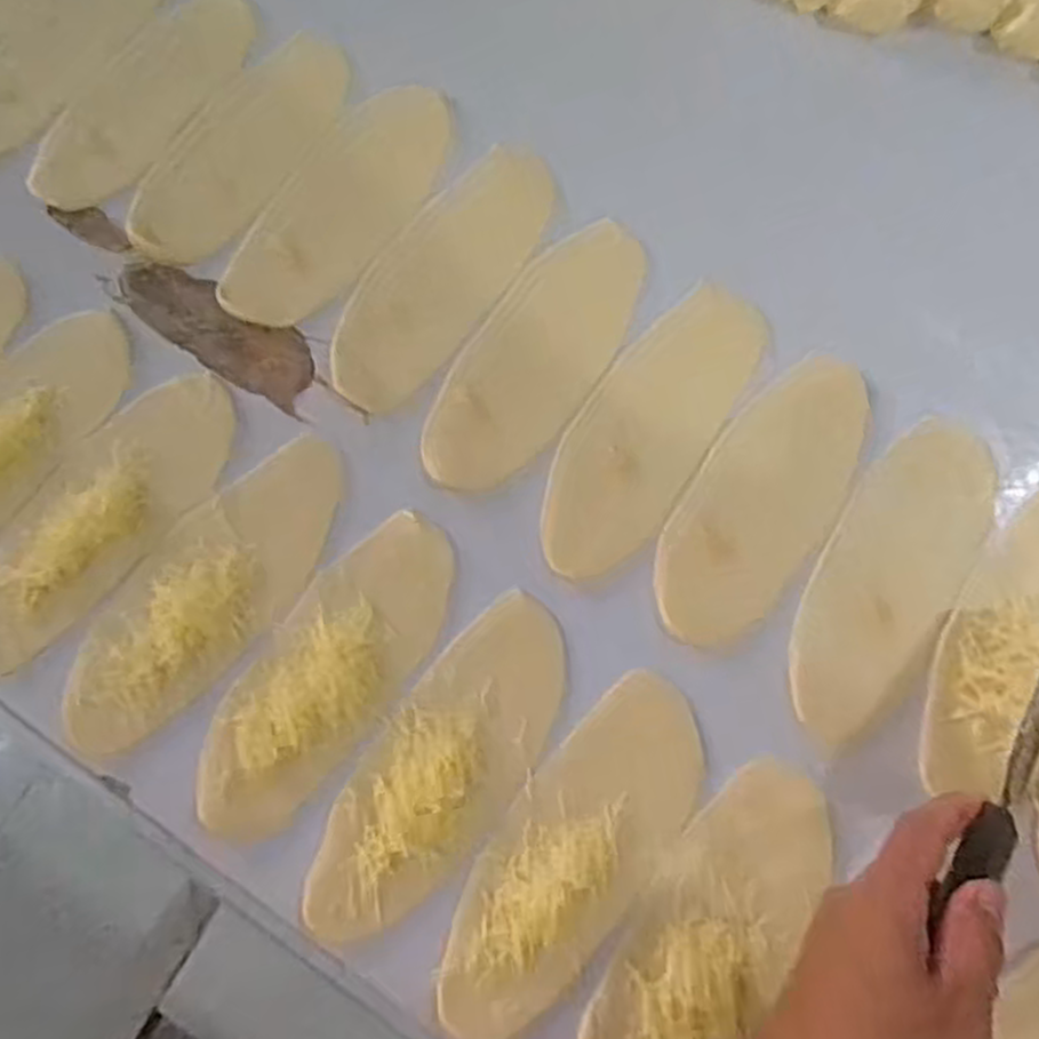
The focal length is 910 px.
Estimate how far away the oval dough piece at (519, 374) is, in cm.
52.6
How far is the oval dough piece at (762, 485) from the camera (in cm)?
51.2
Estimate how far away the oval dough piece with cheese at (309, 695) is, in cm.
47.3
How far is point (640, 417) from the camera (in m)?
0.52
